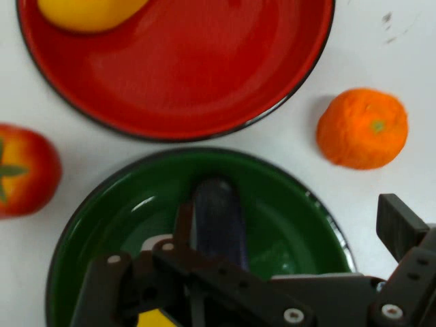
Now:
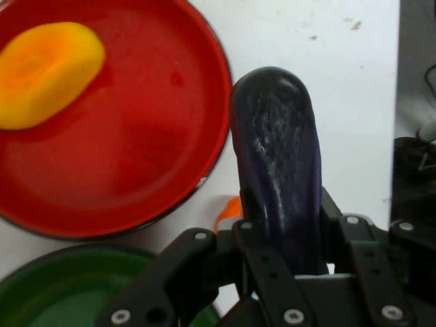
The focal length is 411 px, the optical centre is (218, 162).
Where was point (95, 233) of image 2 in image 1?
[193, 137]
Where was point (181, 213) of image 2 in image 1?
[279, 116]
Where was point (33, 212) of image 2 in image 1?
[124, 118]
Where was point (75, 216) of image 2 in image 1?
[167, 122]
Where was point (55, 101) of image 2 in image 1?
out of view
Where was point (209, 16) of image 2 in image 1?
out of view
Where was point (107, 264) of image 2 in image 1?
[207, 170]
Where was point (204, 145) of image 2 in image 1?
[302, 36]
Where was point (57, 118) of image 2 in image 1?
[136, 18]
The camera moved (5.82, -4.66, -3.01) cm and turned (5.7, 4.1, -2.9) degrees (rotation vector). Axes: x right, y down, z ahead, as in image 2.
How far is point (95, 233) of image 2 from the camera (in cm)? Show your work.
In image 1: (193, 137)
Lens distortion: small
Without the rotation = (193, 137) rotated by (-5.7, -4.1, 2.9) degrees = (164, 176)
Parallax in x = 164 − 95 = 69 px
Pixels from centre = 164 − 218 = -54 px
Depth = (focal length × move right − pixels from centre × move ahead) ÷ parallax = (411 × 5.82 − (-54) × (-3.01)) ÷ 69 = (2392.02 − 162.54) ÷ 69 = 2229.48 ÷ 69 = 32.3 cm
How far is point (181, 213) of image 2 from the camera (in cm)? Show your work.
In image 1: (279, 116)
Lens distortion: small
Without the rotation = (279, 116) rotated by (-5.7, -4.1, 2.9) degrees = (250, 160)
Parallax in x = 250 − 181 = 69 px
Pixels from centre = 250 − 218 = 32 px
Depth = (focal length × move right − pixels from centre × move ahead) ÷ parallax = (411 × 5.82 − 32 × (-3.01)) ÷ 69 = (2392.02 − (-96.32)) ÷ 69 = 2488.34 ÷ 69 = 36.1 cm
